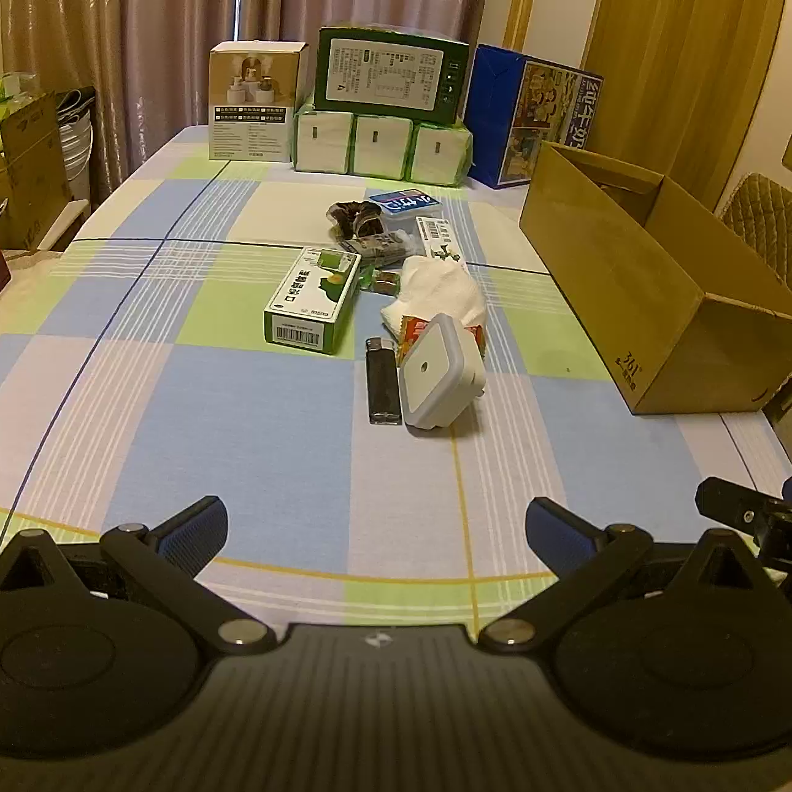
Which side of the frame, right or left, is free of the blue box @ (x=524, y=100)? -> left
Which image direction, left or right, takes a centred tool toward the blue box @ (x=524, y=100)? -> right
